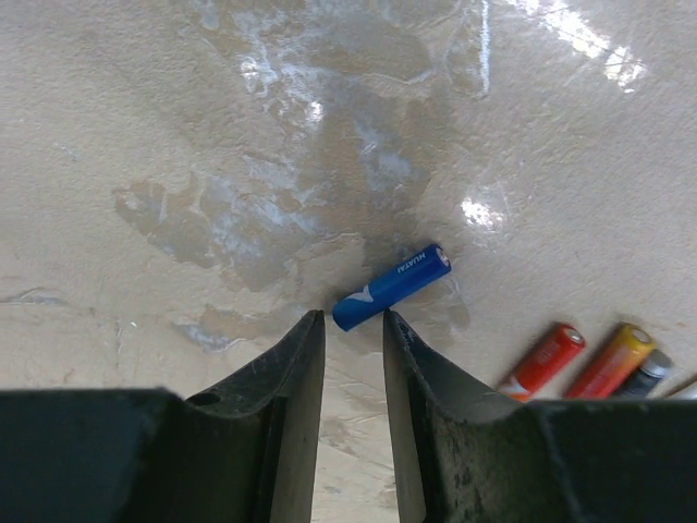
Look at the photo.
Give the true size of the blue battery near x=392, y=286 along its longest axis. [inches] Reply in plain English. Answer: The true length of the blue battery near x=392, y=286, not its pixel size, is 1.7 in.
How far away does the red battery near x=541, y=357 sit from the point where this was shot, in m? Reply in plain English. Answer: In this image, the depth of the red battery near x=541, y=357 is roughly 0.153 m.
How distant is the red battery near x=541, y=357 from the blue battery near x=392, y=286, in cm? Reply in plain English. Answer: From the blue battery near x=392, y=286 to the red battery near x=541, y=357 it is 6.3 cm.
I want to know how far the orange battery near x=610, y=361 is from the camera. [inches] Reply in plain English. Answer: The orange battery near x=610, y=361 sits 5.9 in from the camera.
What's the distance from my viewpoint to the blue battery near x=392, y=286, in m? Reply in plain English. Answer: Looking through the camera, the blue battery near x=392, y=286 is about 0.139 m away.
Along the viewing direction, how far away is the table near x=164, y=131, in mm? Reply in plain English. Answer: The table near x=164, y=131 is at a depth of 124 mm.
